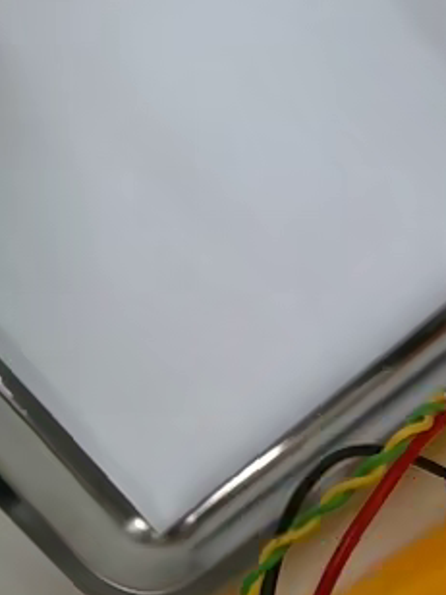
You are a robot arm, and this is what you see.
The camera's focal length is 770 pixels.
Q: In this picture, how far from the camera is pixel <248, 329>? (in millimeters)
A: 273mm
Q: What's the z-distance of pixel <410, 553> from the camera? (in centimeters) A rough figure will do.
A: 27cm
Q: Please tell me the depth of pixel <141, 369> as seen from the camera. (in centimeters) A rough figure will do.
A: 28cm
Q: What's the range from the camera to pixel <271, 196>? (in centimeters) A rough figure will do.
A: 26cm
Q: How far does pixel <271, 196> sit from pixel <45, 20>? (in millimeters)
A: 94mm
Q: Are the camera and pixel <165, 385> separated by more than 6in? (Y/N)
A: Y
